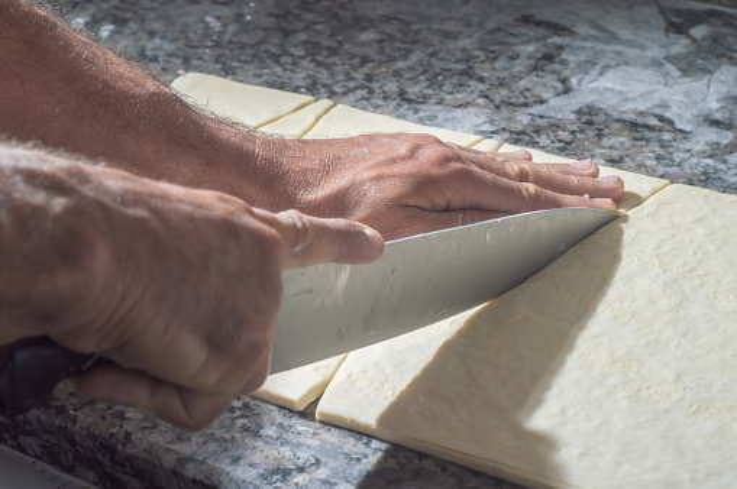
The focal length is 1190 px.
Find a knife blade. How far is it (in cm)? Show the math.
Position in the image: (419, 281)
Edge pixels: (277, 333), (613, 214)
Size in the image = √((613 − 277)² + (333 − 214)²) = 356 px
Physical size ≈ 17.0 cm
Depth = focal length × physical size / size in the image = 1190 × 17.0 / 356 = 56.8 cm
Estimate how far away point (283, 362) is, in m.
0.53
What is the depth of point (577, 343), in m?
0.59
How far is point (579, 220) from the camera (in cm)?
64.8
